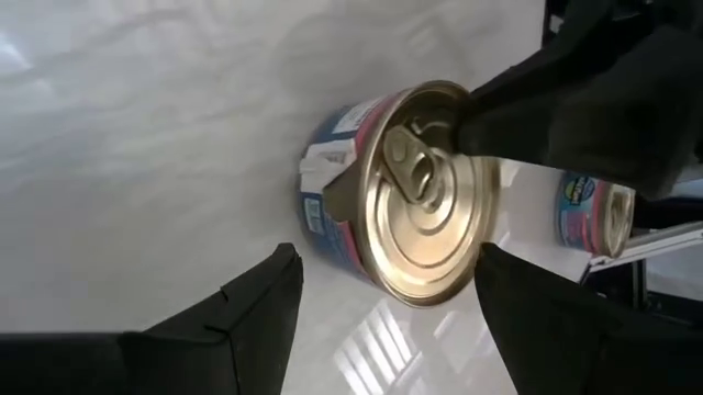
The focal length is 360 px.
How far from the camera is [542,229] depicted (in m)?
0.322

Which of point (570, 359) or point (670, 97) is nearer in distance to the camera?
point (570, 359)

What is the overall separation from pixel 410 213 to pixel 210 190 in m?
0.072

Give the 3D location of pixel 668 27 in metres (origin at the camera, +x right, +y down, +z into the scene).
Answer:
(0.108, -0.060, 0.121)

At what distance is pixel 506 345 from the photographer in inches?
3.41

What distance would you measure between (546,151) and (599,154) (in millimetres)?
19

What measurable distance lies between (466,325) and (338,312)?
0.122m

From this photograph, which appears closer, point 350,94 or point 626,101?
point 626,101

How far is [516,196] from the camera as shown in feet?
0.920

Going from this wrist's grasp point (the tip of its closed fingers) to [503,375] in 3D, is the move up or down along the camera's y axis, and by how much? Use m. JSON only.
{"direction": "down", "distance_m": 0.128}

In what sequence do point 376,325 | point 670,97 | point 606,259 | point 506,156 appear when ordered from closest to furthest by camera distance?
point 670,97
point 506,156
point 376,325
point 606,259

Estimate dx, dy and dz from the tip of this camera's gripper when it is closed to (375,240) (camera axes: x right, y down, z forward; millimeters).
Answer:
(-3, -6, 11)

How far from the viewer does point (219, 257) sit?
126 mm

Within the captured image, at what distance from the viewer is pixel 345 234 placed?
122 millimetres

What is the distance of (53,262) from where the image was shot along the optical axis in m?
0.095

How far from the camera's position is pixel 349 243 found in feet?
0.400

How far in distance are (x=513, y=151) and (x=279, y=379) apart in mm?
125

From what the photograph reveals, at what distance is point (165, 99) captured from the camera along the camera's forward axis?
110mm

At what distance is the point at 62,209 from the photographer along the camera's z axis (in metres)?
0.096

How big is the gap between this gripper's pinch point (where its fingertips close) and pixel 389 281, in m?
0.019

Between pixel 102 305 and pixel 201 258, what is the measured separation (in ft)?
0.099

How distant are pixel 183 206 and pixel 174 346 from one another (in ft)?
0.266

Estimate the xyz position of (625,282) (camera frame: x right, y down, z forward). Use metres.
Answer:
(0.410, 0.123, 0.532)

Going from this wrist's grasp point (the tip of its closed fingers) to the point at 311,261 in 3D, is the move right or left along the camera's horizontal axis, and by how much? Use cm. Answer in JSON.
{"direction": "left", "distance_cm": 2.9}

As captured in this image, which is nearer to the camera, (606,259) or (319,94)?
(319,94)

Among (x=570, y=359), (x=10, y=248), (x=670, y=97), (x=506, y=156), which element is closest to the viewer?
(x=570, y=359)

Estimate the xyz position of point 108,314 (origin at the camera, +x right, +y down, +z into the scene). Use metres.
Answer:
(-0.073, 0.034, 0.105)
